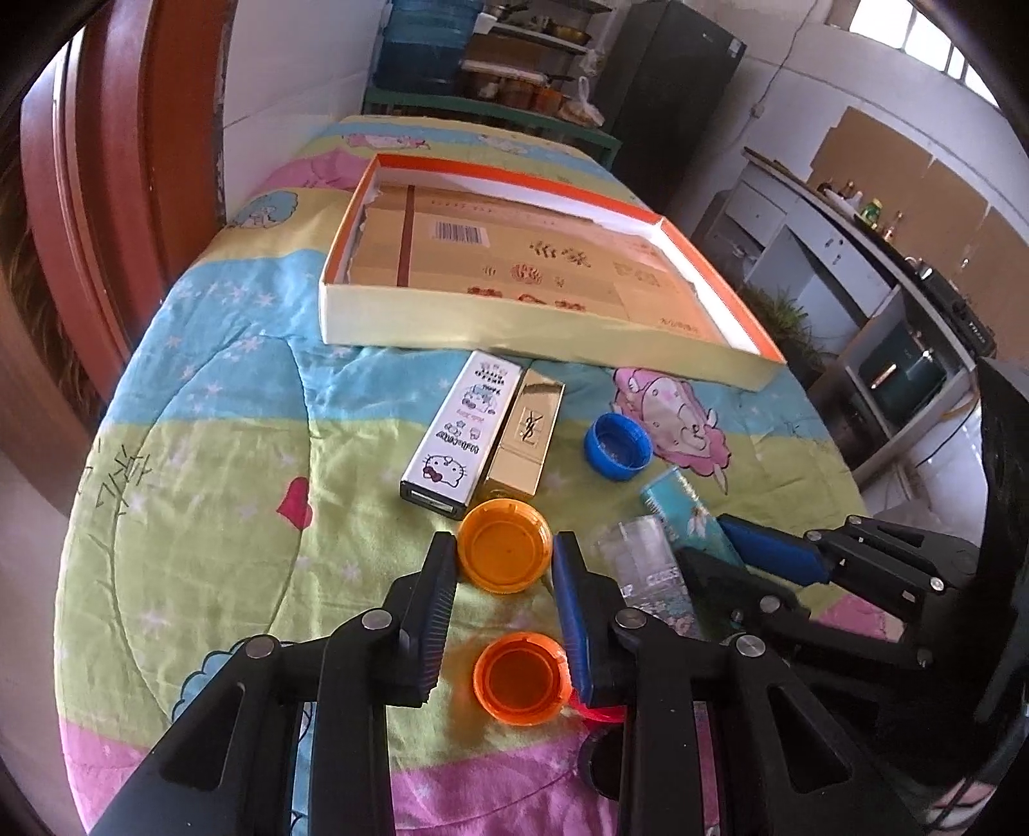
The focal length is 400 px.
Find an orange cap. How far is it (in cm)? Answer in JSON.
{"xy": [505, 547], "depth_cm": 12.1}
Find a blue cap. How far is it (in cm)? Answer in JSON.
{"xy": [617, 444], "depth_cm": 17.8}
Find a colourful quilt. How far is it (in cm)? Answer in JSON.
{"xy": [213, 450], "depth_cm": 12.3}
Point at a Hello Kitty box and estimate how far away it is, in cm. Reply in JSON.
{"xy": [460, 431], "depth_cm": 15.0}
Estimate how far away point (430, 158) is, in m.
0.280
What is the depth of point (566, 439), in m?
0.175
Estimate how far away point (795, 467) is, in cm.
22.2
